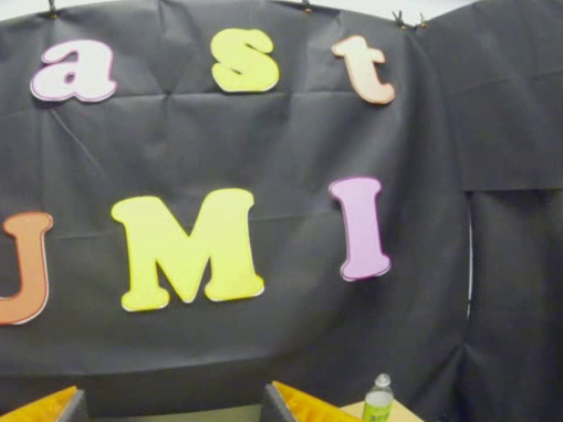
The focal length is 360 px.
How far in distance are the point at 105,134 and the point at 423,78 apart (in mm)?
1153

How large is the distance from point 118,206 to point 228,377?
56.6 cm

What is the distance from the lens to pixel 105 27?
84.0cm

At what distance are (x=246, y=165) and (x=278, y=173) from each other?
91 millimetres

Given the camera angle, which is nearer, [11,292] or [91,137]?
[11,292]

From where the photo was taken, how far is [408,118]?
113.4 cm

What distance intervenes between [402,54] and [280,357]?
1.275 meters

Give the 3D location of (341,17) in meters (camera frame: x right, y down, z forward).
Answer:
(0.295, -0.850, 1.161)

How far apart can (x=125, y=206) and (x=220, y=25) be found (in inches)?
28.08

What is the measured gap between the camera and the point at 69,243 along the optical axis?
73.1 cm

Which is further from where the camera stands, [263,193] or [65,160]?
[263,193]

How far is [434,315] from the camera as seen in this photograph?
3.532ft

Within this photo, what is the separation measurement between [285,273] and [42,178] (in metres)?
0.681

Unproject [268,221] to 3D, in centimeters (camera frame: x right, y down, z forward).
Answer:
(-3.4, 3.1, 92.8)

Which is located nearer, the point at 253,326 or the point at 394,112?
the point at 253,326

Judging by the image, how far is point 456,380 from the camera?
1095 mm

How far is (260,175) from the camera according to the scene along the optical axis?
943 millimetres

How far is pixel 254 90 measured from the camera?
965 millimetres

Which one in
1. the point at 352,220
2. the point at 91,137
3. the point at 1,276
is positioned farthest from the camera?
the point at 352,220

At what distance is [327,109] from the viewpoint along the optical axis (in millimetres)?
1036

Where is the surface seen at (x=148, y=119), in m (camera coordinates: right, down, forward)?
(-0.325, -0.279, 0.849)

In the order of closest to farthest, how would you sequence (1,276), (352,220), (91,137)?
(1,276) < (91,137) < (352,220)

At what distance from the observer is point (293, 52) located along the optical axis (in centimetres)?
104.8
